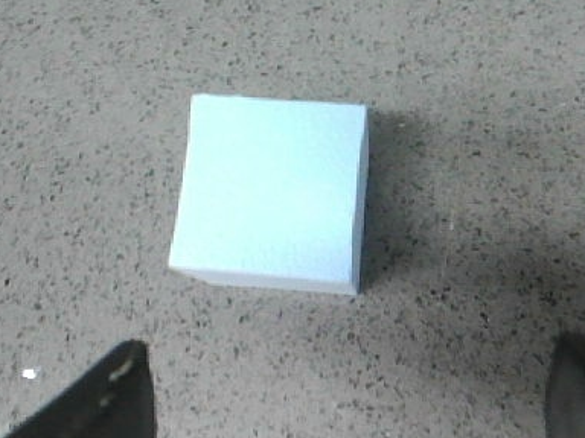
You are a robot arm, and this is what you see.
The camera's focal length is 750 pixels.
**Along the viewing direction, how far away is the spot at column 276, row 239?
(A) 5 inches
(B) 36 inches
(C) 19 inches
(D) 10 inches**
D

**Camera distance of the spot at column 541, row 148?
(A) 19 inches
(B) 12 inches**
B

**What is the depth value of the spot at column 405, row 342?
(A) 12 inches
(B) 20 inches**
A

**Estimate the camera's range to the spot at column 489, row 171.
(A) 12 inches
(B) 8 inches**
A

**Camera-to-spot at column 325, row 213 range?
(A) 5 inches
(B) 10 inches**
B

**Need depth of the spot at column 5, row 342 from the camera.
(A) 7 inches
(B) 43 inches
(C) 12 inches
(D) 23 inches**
C

